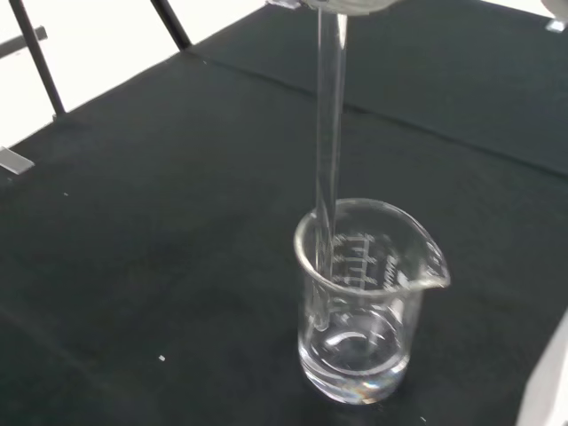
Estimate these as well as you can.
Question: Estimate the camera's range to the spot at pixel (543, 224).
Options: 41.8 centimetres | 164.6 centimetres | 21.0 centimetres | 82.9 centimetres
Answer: 41.8 centimetres

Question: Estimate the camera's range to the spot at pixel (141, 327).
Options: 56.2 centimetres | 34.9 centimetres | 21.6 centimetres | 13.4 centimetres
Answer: 34.9 centimetres

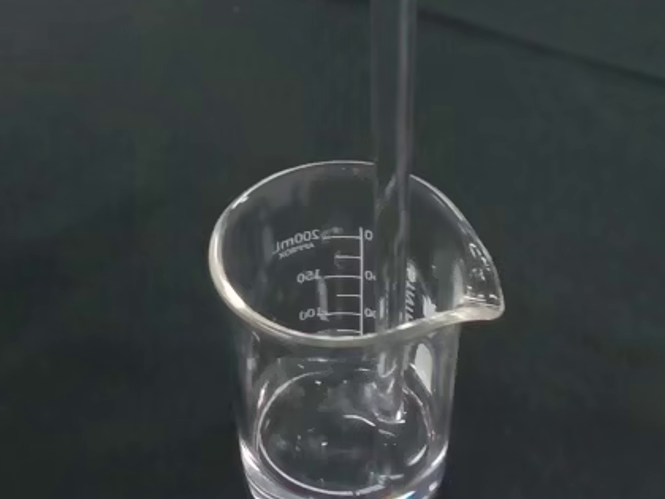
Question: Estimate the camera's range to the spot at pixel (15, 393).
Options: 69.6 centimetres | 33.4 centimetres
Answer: 33.4 centimetres

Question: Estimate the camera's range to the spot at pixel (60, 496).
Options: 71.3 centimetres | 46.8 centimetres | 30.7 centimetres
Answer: 30.7 centimetres

